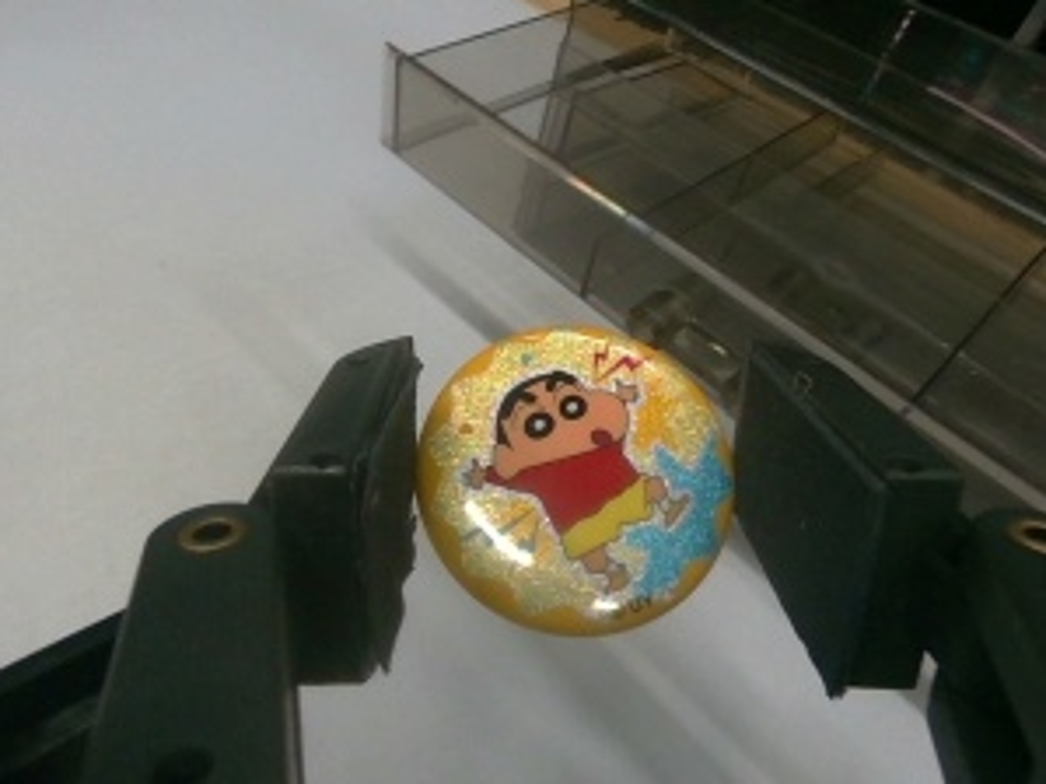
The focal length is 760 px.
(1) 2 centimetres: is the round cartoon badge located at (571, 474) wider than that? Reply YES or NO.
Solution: YES
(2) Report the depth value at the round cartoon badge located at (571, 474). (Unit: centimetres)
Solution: The camera is 8.7 centimetres from the round cartoon badge located at (571, 474).
